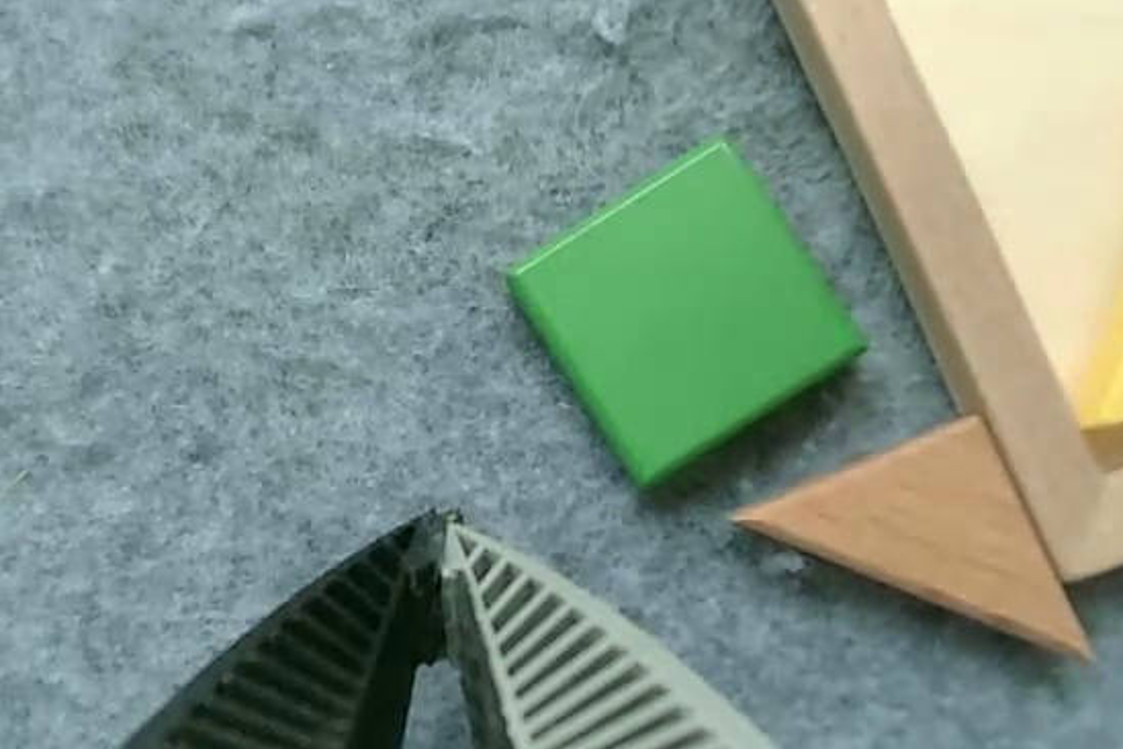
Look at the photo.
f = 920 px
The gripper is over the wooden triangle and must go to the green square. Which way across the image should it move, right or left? left
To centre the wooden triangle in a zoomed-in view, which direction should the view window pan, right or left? right
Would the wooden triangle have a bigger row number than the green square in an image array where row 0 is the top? yes
